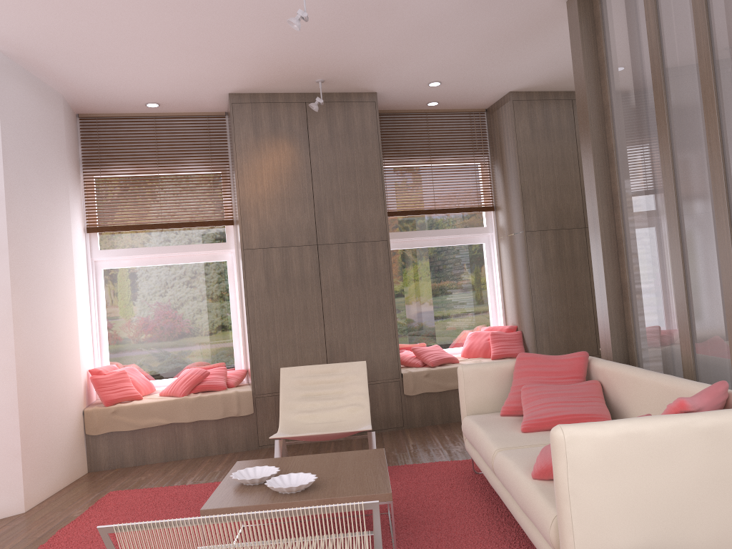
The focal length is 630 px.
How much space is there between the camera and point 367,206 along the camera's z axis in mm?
6043

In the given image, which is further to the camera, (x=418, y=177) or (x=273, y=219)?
(x=418, y=177)

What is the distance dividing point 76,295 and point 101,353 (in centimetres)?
88

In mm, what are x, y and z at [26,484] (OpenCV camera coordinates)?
(-2348, 1449, 4379)

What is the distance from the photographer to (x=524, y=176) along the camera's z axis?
6.45m

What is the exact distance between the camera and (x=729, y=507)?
7.06ft

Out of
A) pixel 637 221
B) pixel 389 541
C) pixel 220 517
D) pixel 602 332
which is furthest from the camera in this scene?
pixel 602 332

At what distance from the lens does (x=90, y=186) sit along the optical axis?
6.03 metres

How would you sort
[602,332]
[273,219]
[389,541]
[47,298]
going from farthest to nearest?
[273,219]
[47,298]
[602,332]
[389,541]

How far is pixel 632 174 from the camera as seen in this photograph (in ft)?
13.0

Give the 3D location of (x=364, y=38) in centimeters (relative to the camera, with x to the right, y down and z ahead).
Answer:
(-1, -181, 486)

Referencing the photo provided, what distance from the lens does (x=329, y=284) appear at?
19.4 ft

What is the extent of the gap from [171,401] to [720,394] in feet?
14.4

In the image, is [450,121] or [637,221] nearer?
[637,221]

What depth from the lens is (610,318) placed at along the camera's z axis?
4231mm

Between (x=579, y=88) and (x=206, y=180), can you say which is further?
(x=206, y=180)

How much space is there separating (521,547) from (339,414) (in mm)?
2101

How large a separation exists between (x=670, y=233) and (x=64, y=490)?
4576 millimetres

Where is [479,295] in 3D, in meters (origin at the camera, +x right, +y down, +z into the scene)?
(1.26, 0.23, 7.03)

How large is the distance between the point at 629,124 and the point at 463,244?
10.4 feet

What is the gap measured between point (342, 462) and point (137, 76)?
144 inches

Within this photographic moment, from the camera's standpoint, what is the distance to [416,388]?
603 centimetres

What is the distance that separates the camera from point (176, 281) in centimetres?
629
